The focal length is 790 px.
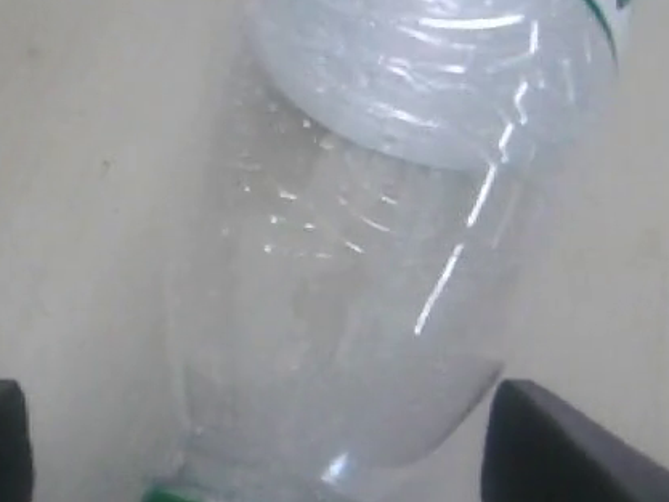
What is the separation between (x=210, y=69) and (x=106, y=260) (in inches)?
1.92

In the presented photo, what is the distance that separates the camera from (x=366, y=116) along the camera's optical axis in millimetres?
165

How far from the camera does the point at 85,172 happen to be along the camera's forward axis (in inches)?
6.21

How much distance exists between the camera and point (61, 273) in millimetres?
149

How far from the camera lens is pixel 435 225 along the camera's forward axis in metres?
0.159

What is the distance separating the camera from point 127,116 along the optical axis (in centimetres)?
16.4

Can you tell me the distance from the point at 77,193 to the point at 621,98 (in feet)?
0.388

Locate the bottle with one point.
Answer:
[382,236]

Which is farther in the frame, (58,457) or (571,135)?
(571,135)

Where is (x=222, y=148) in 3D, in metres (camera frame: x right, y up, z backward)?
(-0.023, 0.021, -0.163)

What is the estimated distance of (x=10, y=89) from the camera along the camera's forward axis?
0.163 metres

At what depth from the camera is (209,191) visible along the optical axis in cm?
15.9

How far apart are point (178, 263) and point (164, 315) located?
1.1cm

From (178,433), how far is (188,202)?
0.046 metres

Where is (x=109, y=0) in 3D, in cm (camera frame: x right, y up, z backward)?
(-5.0, 5.6, -17.4)

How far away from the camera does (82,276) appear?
5.88 inches
